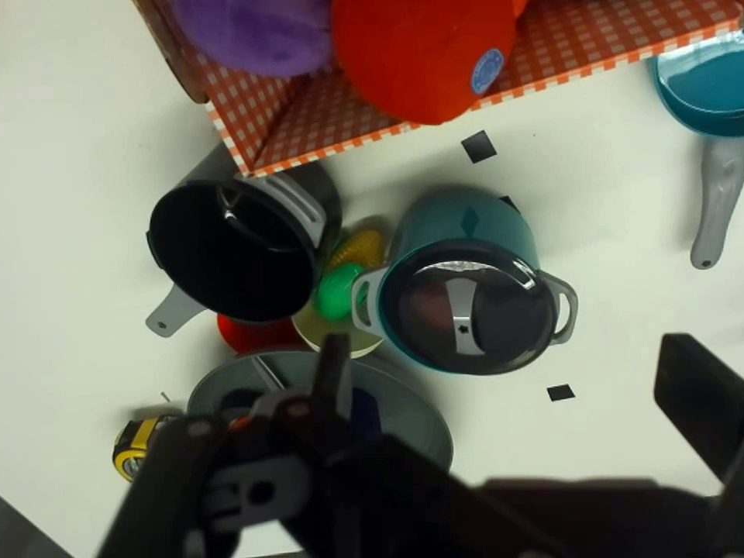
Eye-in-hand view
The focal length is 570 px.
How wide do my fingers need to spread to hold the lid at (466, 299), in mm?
114mm.
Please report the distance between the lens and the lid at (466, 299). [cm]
35.3cm.
